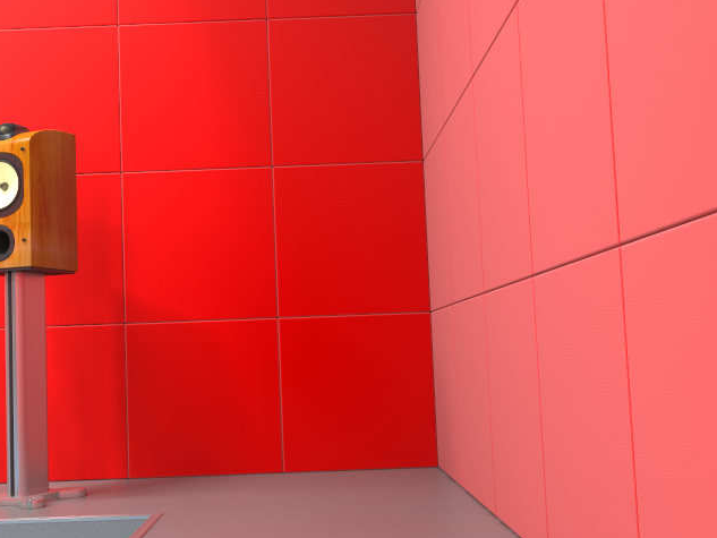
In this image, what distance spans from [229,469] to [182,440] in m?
0.18

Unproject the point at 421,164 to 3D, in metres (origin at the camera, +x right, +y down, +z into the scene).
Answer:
(0.21, -0.34, 3.33)

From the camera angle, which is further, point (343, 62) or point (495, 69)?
point (343, 62)

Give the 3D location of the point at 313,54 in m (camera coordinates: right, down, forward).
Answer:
(-0.15, -0.71, 3.35)

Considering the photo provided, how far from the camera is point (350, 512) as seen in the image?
7.83 ft

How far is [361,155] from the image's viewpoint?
3325 millimetres

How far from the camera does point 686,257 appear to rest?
3.54 ft

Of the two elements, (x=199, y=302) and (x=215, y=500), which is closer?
(x=215, y=500)

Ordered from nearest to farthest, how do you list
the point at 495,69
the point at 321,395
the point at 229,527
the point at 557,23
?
the point at 557,23
the point at 495,69
the point at 229,527
the point at 321,395

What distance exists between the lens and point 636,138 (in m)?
1.22

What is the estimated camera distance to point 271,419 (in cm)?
324

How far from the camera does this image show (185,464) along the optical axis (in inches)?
126

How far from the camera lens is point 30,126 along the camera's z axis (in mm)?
3279

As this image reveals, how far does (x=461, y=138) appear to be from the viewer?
8.29 ft

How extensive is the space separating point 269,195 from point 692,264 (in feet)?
7.66

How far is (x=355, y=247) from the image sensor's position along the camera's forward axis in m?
3.30

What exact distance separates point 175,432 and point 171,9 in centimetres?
140

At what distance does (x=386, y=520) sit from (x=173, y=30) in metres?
1.86

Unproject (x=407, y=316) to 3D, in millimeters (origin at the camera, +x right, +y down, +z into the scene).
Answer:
(157, 155, 3288)

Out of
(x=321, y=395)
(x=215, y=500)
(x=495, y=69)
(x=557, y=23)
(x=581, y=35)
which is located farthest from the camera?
(x=321, y=395)

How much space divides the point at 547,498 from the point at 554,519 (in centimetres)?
5

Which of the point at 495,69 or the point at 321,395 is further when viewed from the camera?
the point at 321,395

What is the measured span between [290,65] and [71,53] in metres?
0.73
